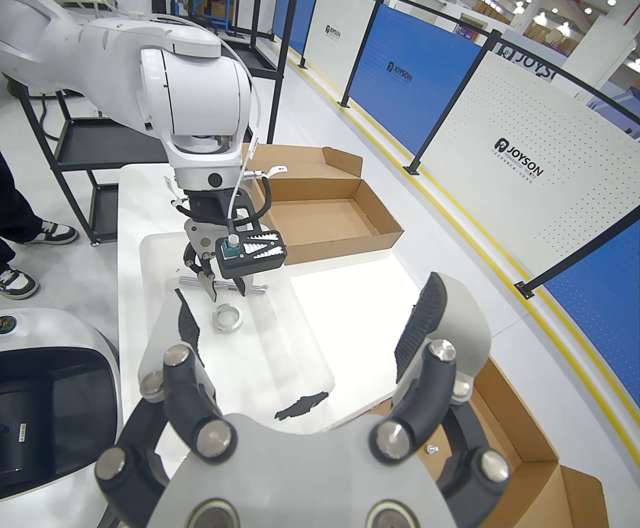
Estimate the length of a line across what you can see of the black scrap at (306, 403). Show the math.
Actual size ≈ 6.2 cm
Opposite edges: (279, 420), (325, 392)
Size in the image = √((325 − 279)² + (420 − 392)²) = 54 px
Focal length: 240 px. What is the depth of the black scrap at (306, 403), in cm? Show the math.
Depth = focal length × actual size ÷ size in the image = 240 × 6.2 ÷ 54 = 27.6 cm
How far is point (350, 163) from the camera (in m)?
0.722
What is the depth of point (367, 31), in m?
2.540
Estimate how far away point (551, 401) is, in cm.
123.7
